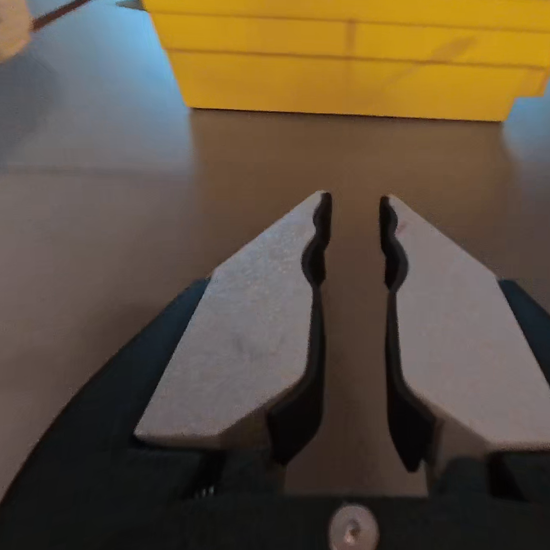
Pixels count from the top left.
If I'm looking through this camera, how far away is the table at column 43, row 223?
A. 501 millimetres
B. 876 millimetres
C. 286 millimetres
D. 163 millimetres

C

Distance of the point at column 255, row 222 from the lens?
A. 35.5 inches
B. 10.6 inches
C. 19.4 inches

B

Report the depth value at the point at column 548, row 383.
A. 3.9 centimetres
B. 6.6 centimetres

B

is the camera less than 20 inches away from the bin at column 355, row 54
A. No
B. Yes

B

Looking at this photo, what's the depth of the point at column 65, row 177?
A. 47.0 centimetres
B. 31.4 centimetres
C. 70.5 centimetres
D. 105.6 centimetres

B

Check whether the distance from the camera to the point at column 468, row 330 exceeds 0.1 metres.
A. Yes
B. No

B

